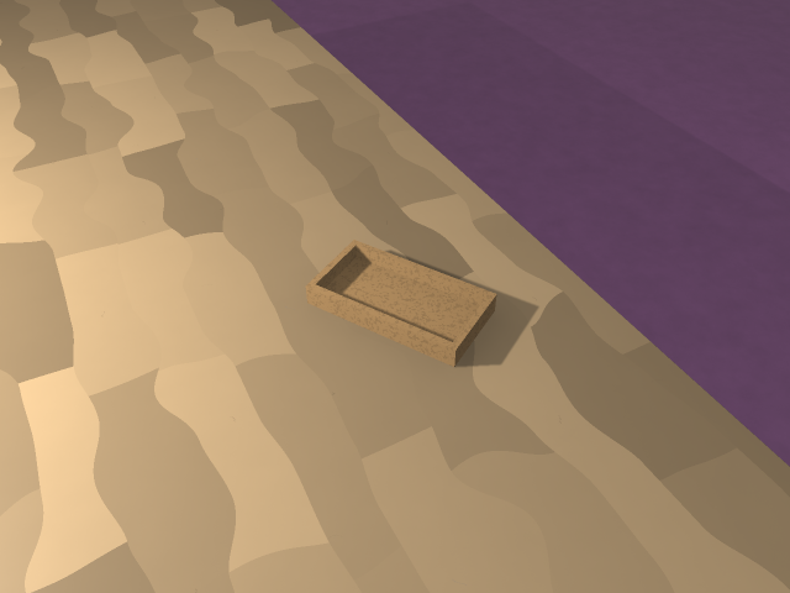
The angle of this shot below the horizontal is 43 degrees.
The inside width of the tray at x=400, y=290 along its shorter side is 2.4 inches.
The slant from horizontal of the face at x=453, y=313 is 0 degrees.
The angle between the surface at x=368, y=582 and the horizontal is 0 degrees.
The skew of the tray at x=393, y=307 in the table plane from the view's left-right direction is 31 degrees.
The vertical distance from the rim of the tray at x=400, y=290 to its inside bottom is 0.5 inches.
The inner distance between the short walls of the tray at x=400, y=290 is 5.0 inches.
